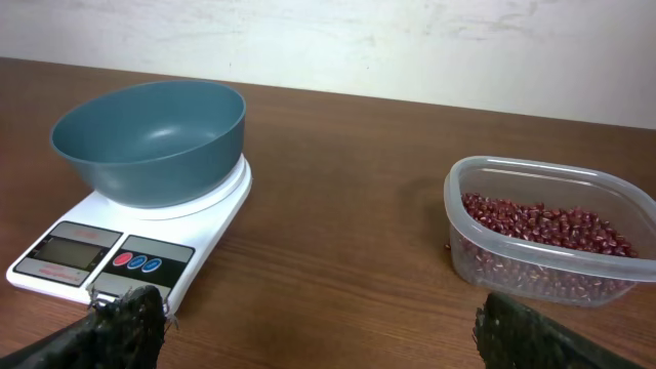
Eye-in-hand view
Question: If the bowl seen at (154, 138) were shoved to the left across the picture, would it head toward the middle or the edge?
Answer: The edge

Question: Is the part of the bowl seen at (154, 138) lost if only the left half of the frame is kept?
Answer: No

